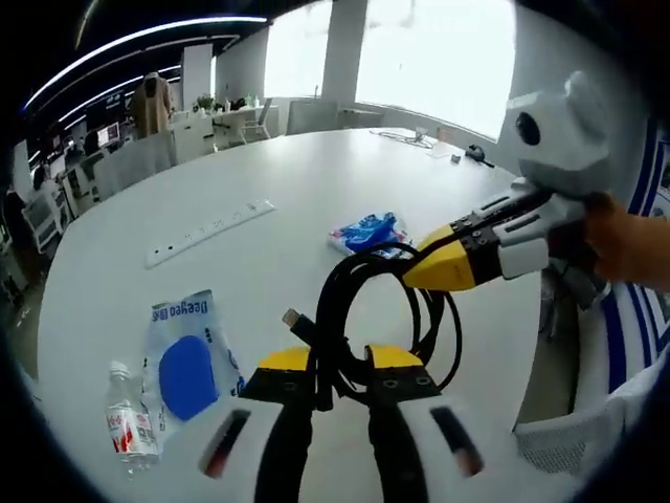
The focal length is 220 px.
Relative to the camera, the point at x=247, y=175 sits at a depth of 580 mm.
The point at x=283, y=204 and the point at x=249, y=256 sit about 170 mm from each other.
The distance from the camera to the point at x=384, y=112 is 2133 mm.
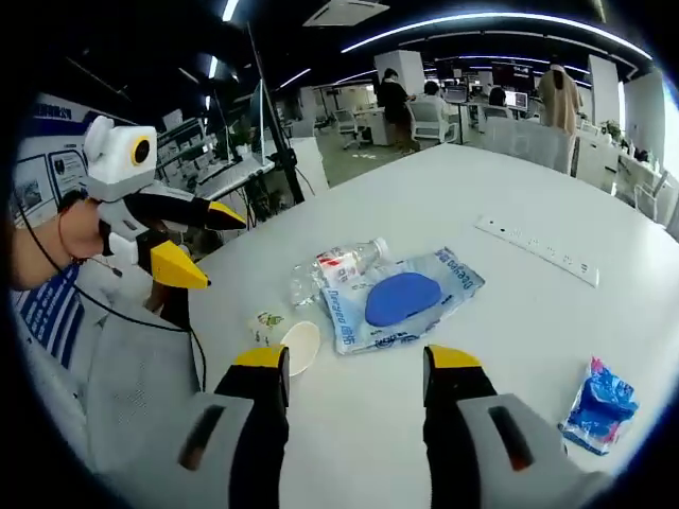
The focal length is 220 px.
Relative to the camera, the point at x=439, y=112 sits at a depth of 2249 mm.
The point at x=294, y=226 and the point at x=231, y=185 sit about 207 mm from each other.
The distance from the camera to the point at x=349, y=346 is 256 mm.
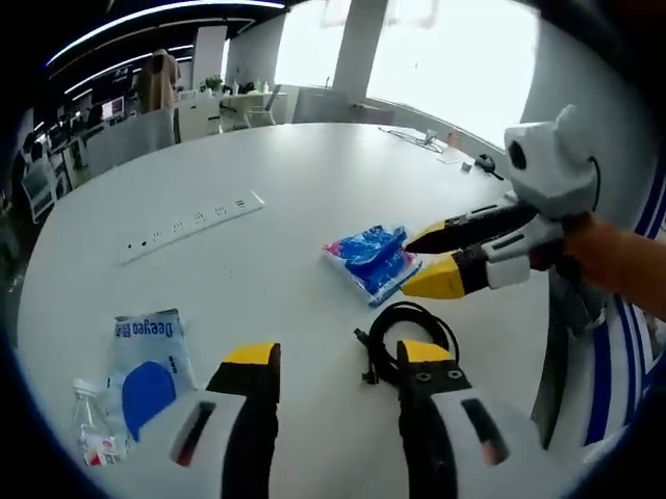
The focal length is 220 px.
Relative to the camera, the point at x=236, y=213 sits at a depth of 350 mm.
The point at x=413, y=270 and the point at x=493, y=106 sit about 2128 mm from each other.
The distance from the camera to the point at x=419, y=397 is 64 mm.
